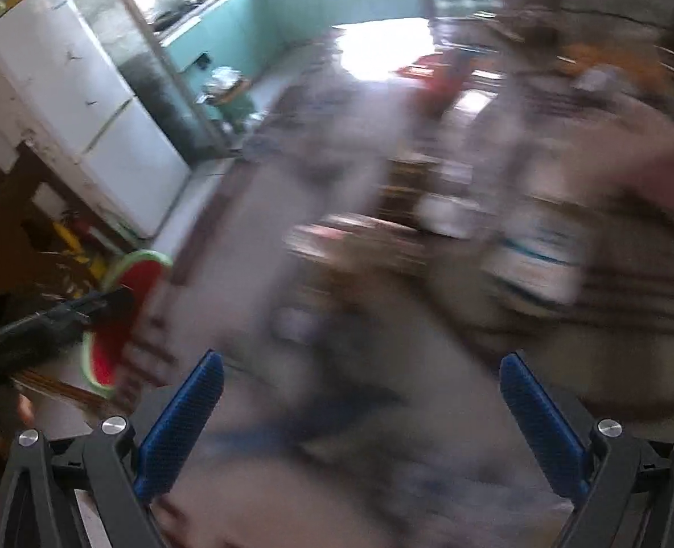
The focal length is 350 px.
Question: Guess how far point (463, 245) is from the lens.
Answer: Roughly 26.8 centimeters

Question: Tell me the distance from the camera to point (336, 16).
Answer: Roughly 213.5 centimeters

Question: Point (157, 64) is how far from the camera?
Answer: Roughly 133.3 centimeters

Question: I'd like the distance from the camera to point (349, 325).
Answer: Roughly 26.6 centimeters

Question: is the camera less than 60 centimeters away from point (566, 19)
Answer: Yes

Question: Would you say point (237, 294) sits under 20 centimeters away from the camera?
Answer: No

Question: Estimate the camera's range to point (662, 292).
Answer: Roughly 18.5 centimeters

Question: How much is the distance from point (662, 292) to point (566, 19)?
Answer: Roughly 36.7 centimeters

